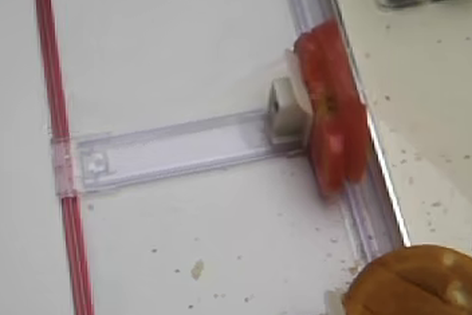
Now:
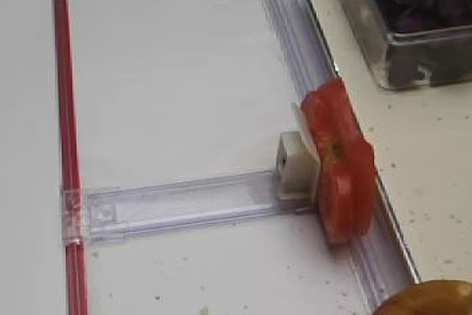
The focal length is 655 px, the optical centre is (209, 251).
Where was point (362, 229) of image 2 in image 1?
[354, 179]
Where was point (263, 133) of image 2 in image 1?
[254, 64]
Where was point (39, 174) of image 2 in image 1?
[27, 119]
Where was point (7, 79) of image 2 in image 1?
out of view
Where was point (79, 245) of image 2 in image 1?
[74, 198]
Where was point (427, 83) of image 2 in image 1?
out of view
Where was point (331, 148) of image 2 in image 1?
[325, 100]
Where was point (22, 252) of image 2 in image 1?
[18, 207]
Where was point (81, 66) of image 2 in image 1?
out of view
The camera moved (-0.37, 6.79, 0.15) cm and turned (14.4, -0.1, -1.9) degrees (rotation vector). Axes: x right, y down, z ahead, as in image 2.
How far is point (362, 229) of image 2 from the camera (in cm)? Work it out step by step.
In image 1: (354, 179)
Lens distortion: small
Corrected for the turn = (354, 179) rotated by (-14.4, 0.1, 1.9) degrees = (356, 349)
Disparity in y = 349 − 229 = 120 px
Pixels from centre = 349 − 251 = 98 px
Depth = (focal length × move down − pixels from centre × move ahead) / disparity = (655 × 6.79 − 98 × 0.15) / 120 = (4447.45 − 14.7) / 120 = 4432.75 / 120 = 36.9 cm
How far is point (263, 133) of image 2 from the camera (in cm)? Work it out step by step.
In image 1: (254, 64)
Lens distortion: small
Corrected for the turn = (254, 64) rotated by (-14.4, 0.1, 1.9) degrees = (257, 235)
Disparity in y = 235 − 133 = 102 px
Pixels from centre = 235 − 251 = -16 px
Depth = (focal length × move down − pixels from centre × move ahead) / disparity = (655 × 6.79 − (-16) × 0.15) / 102 = (4447.45 − (-2.4)) / 102 = 4449.85 / 102 = 43.6 cm
